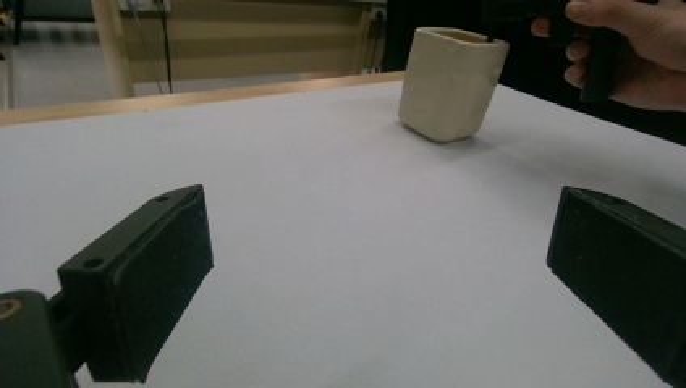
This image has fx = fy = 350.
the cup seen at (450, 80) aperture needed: 10 cm
